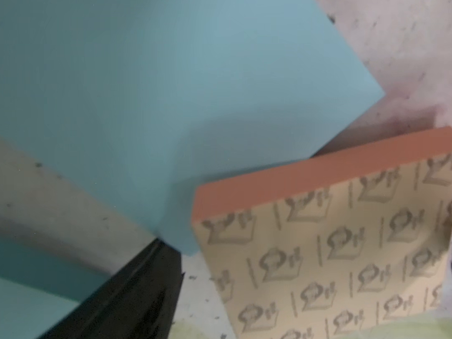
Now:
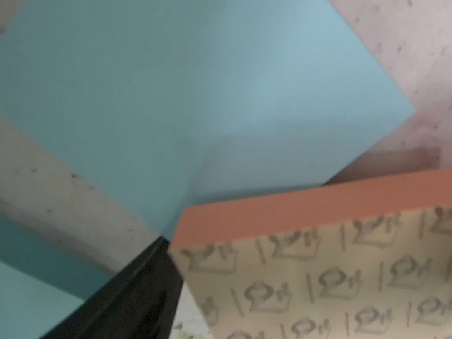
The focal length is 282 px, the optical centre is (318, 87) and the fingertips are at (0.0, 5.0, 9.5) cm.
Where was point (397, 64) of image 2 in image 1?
[372, 40]
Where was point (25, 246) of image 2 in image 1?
out of view
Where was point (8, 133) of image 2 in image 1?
out of view
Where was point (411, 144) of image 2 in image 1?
[386, 114]
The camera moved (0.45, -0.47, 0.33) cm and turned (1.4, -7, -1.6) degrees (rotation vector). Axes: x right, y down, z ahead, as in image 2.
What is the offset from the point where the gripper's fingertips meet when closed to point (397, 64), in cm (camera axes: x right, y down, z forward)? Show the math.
Same point in image 1: (372, 40)
Lens distortion: small
With the camera's turn undone = (372, 40) rotated by (-1.4, 7, 1.6) degrees = (410, 48)
Parallax in y = 48 − 64 = -16 px
Pixels from centre = 48 − 87 = -39 px
Depth = (focal length × move down − pixels from centre × move ahead) / parallax = (282 × (-0.47) − (-39) × 0.33) / (-16) = (-132.54 − (-12.87)) / (-16) = -119.67 / (-16) = 7.5 cm
Right of the camera = (x − centre x) × depth / focal length = (397 − 318) × 7.5 / 282 = 2.1 cm
Down from the camera = (y − centre y) × depth / focal length = (64 − 87) × 7.5 / 282 = -0.6 cm
Offset = (right, down, depth) − fingertips = (2.1, -0.6, 7.5) − (0.0, 5.0, 9.5) = (2.1, -5.6, -2.0) cm
Between the fingers? no
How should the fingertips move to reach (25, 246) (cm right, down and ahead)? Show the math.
Same point in image 1: out of view, so can't triangulate
Depth by eye ≈ 9.2 cm
Right of the camera ≈ -9.6 cm
Down from the camera ≈ 4.9 cm
Offset = (right, down, depth) − fingertips = (-9.6, 4.9, 9.2) − (0.0, 5.0, 9.5) = (-9.6, -0.1, -0.3) cm
Between the fingers? no
